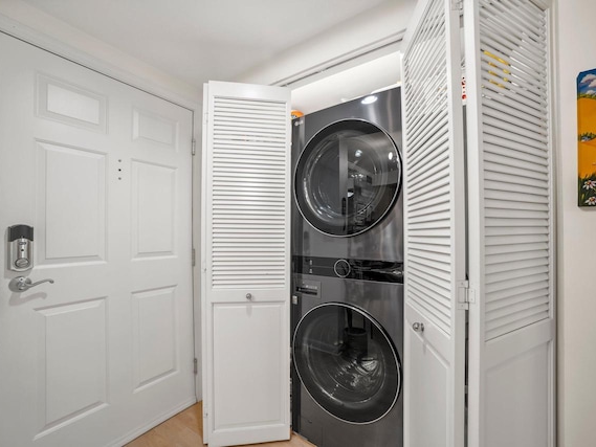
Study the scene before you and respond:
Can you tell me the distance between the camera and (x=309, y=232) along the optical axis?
1567 millimetres

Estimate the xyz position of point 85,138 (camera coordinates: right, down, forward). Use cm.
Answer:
(-112, -45, 153)

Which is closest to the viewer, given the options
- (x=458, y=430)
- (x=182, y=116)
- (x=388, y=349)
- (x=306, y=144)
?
(x=458, y=430)

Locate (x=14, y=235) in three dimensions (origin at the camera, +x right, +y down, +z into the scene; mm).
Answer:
(-1257, 50, 1292)

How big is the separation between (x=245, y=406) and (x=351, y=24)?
2.10 metres

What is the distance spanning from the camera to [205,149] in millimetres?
1579

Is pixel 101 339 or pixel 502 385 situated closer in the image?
pixel 502 385

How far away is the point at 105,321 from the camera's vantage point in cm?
162

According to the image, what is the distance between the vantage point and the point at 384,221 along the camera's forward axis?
4.24ft

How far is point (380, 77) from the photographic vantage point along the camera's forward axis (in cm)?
173

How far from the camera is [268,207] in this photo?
160 centimetres

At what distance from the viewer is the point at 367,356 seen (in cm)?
136

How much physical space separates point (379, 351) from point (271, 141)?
1.21 metres

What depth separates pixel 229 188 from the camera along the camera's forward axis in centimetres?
159

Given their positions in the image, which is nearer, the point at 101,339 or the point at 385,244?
the point at 385,244

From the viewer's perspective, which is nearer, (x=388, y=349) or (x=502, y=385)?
(x=502, y=385)

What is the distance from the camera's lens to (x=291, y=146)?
1654mm

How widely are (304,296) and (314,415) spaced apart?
640mm

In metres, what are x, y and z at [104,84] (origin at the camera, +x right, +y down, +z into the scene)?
(-1.08, -0.78, 1.61)

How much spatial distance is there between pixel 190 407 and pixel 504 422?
6.34ft

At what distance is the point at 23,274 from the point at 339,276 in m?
1.48

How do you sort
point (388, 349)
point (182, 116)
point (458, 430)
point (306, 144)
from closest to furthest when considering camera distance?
1. point (458, 430)
2. point (388, 349)
3. point (306, 144)
4. point (182, 116)

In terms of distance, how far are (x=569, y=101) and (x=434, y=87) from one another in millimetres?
441
